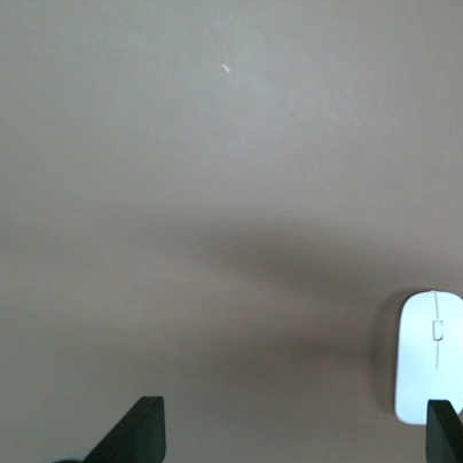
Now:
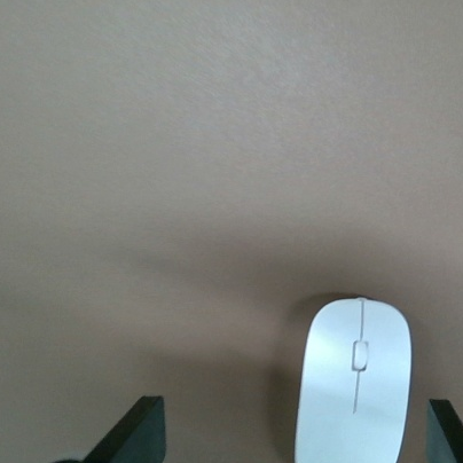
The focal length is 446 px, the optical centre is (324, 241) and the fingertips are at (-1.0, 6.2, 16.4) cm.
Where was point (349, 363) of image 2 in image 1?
[430, 335]
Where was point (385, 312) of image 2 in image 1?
[451, 299]
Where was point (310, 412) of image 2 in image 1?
[405, 371]
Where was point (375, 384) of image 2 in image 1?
[449, 349]
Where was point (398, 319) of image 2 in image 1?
[460, 303]
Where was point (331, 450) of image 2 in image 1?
[421, 397]
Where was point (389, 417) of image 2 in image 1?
[459, 371]
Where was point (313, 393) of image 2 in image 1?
[407, 358]
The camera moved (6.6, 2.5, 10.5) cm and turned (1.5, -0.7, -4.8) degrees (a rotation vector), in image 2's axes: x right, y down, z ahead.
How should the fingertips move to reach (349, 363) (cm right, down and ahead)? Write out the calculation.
Same point in image 1: (430, 335)
Lens distortion: small
With the camera's turn undone = (430, 335) rotated by (-1.5, 0.7, 4.8) degrees = (428, 356)
Shift in x = 428 - 349 = 79 px
Pixels from centre = 428 - 324 = 104 px
Depth = (focal length * move right - pixels from centre * move ahead) / shift = (446 * 6.6 - 104 * 10.5) / 79 = (2943.6 - 1092) / 79 = 1851.6 / 79 = 23.4 cm
Right of the camera = (x - centre x) * depth / focal length = (349 - 324) * 23.4 / 446 = 1.3 cm
Down from the camera = (y - centre y) * depth / focal length = (363 - 241) * 23.4 / 446 = 6.4 cm
From the fingertips = (right, down, depth) - fingertips = (1.3, 6.4, 23.4) - (-1.0, 6.2, 16.4) = (2.3, 0.2, 7.0) cm
Would closing now pinch that exact spot? no
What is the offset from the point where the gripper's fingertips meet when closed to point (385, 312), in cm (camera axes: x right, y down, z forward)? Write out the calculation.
Same point in image 1: (451, 299)
Lens distortion: small
With the camera's turn undone = (451, 299) rotated by (-1.5, 0.7, 4.8) degrees = (452, 322)
Shift in x = 452 - 385 = 67 px
Pixels from centre = 452 - 324 = 128 px
Depth = (focal length * move right - pixels from centre * move ahead) / shift = (446 * 6.6 - 128 * 10.5) / 67 = (2943.6 - 1344) / 67 = 1599.6 / 67 = 23.9 cm
Right of the camera = (x - centre x) * depth / focal length = (385 - 324) * 23.9 / 446 = 3.3 cm
Down from the camera = (y - centre y) * depth / focal length = (312 - 241) * 23.9 / 446 = 3.8 cm
From the fingertips = (right, down, depth) - fingertips = (3.3, 3.8, 23.9) - (-1.0, 6.2, 16.4) = (4.3, -2.4, 7.5) cm
Would closing now pinch that exact spot? no
